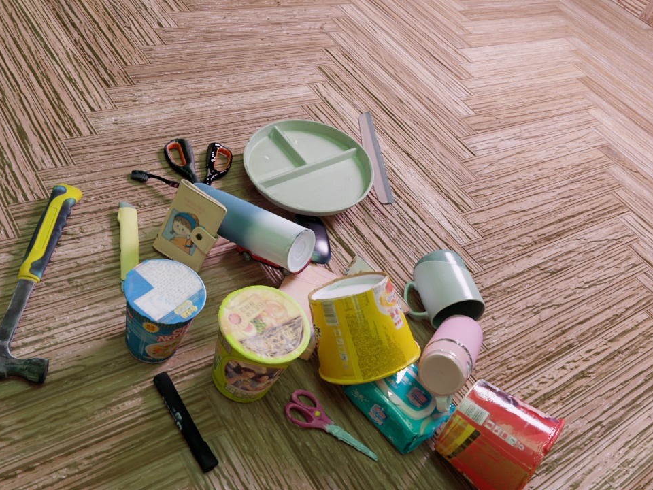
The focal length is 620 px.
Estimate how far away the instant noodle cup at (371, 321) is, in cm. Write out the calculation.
Opposite edges: (335, 279), (378, 380)
Actual size across the view ≈ 14.2 cm
Size in pixels = √((378 − 335)² + (380 − 279)²) = 110 px
Distance from the camera = focal length × actual size / size in pixels = 620 × 14.2 / 110 = 80.0 cm
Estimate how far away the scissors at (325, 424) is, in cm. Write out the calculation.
Opposite edges: (298, 389), (374, 460)
Actual size across the view ≈ 13.2 cm
Size in pixels = √((374 − 298)² + (460 − 389)²) = 104 px
Distance from the camera = focal length × actual size / size in pixels = 620 × 13.2 / 104 = 78.7 cm
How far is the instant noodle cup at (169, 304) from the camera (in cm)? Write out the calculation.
Opposite edges: (161, 258), (161, 362)
Actual size across the view ≈ 13.0 cm
Size in pixels = 362 − 258 = 104 px
Distance from the camera = focal length × actual size / size in pixels = 620 × 13.0 / 104 = 77.5 cm
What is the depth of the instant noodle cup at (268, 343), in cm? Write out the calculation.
Opposite edges: (255, 285), (255, 401)
Actual size across the view ≈ 14.3 cm
Size in pixels = 401 − 285 = 116 px
Distance from the camera = focal length × actual size / size in pixels = 620 × 14.3 / 116 = 76.4 cm
